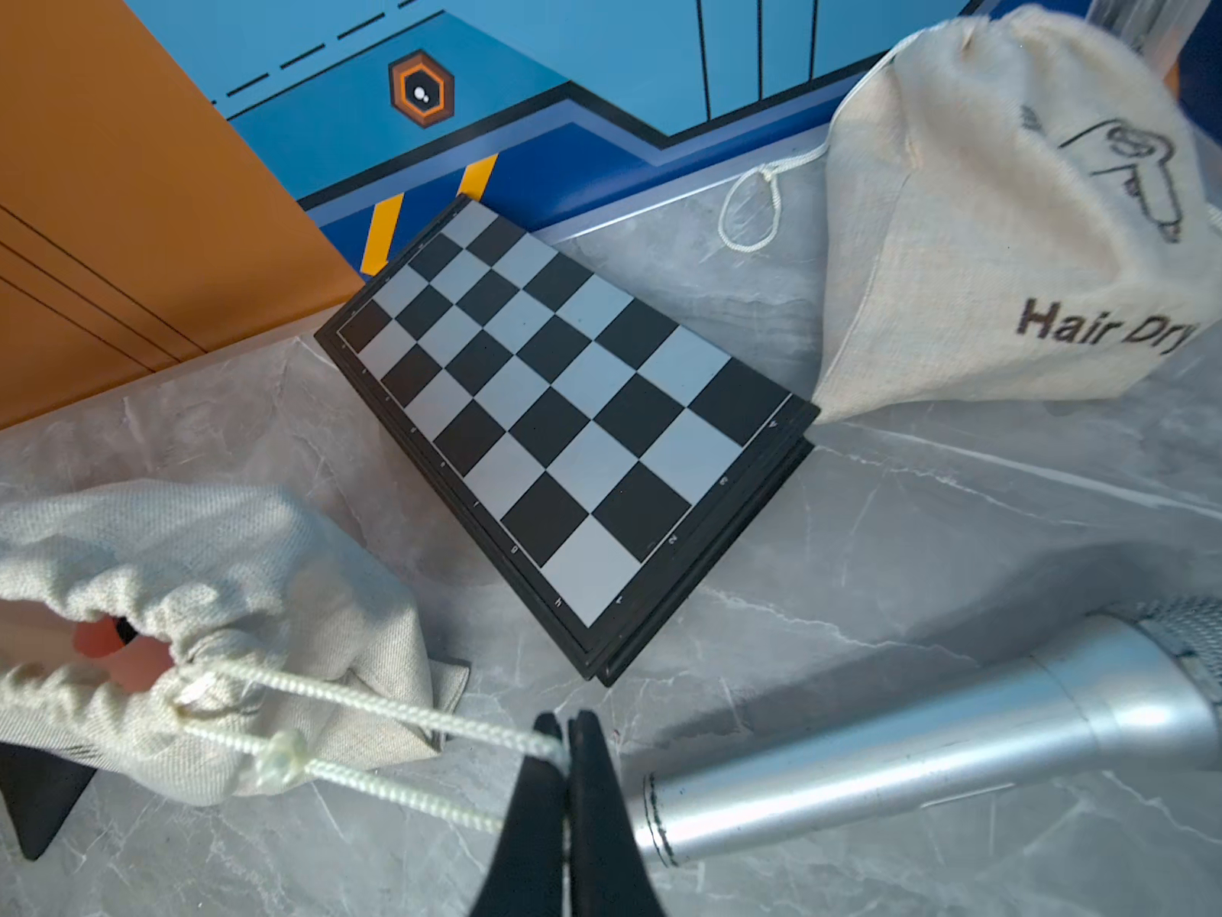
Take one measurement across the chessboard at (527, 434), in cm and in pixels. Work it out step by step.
True size ≈ 15.7 cm
Edge pixels: (457, 516), (641, 301)
Size in the image = √((641 - 457)² + (516 - 301)²) = 283 px
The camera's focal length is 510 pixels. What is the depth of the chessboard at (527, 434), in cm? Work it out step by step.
Depth = focal length × true size / size in the image = 510 × 15.7 / 283 = 28.3 cm
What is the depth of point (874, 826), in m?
0.202
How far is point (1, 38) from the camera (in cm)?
30.9
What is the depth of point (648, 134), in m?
0.394
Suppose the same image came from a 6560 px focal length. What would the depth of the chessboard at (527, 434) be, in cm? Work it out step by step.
Depth = focal length × true size / size in the image = 6560 × 15.7 / 283 = 363.9 cm
